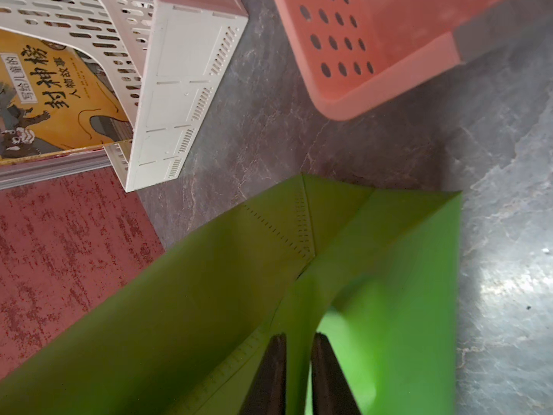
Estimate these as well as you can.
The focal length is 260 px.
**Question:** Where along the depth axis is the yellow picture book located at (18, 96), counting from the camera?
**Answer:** 29.2 cm

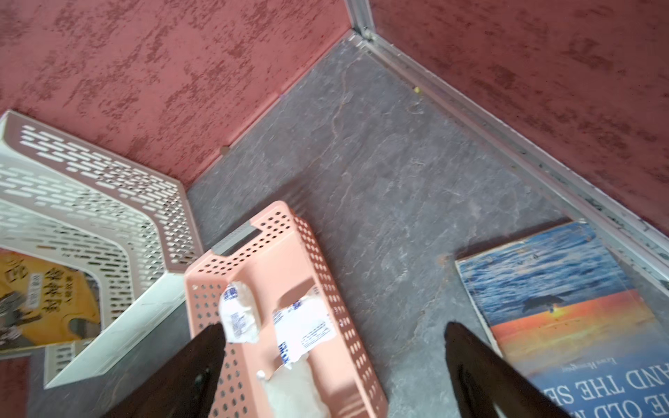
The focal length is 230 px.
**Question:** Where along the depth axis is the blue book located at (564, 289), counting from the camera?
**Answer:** 25.3 cm

